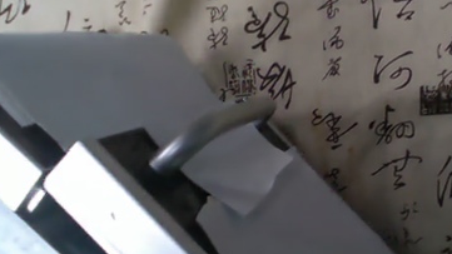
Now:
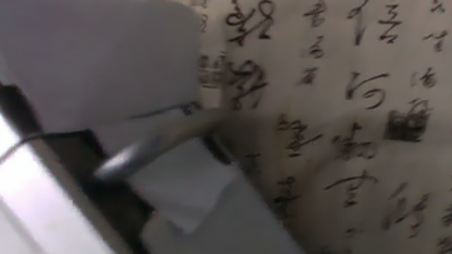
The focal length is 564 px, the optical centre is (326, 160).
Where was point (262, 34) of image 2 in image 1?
[282, 35]
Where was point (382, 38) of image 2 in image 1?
[399, 16]
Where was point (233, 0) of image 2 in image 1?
[249, 8]
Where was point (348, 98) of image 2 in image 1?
[376, 82]
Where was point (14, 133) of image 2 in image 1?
[38, 167]
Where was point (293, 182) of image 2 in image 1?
[338, 173]
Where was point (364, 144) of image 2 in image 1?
[402, 124]
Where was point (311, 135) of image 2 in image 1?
[346, 125]
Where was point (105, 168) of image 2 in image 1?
moved
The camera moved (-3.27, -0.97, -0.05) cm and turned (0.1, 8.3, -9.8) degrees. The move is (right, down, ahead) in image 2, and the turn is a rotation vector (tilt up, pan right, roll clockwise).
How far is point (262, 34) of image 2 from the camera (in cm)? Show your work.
Match in image 1: (282, 35)
Lens distortion: small
With the camera's turn undone = (282, 35) rotated by (-0.1, -8.3, 9.8) degrees = (221, 21)
Parallax in x = 221 - 262 = -41 px
Pixels from centre = 221 - 326 = -105 px
Depth = (focal length × move right - pixels from centre × move ahead) / parallax = (564 × (-3.27) - (-105) × (-0.05)) / (-41) = (-1844.28 - 5.25) / (-41) = -1849.53 / (-41) = 45.1 cm
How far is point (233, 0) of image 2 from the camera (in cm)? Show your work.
Match in image 1: (249, 8)
Lens distortion: small
With the camera's turn undone = (249, 8) rotated by (-0.1, -8.3, 9.8) degrees = (192, -13)
Parallax in x = 192 - 233 = -41 px
Pixels from centre = 192 - 326 = -134 px
Depth = (focal length × move right - pixels from centre × move ahead) / parallax = (564 × (-3.27) - (-134) × (-0.05)) / (-41) = (-1844.28 - 6.7) / (-41) = -1850.98 / (-41) = 45.1 cm
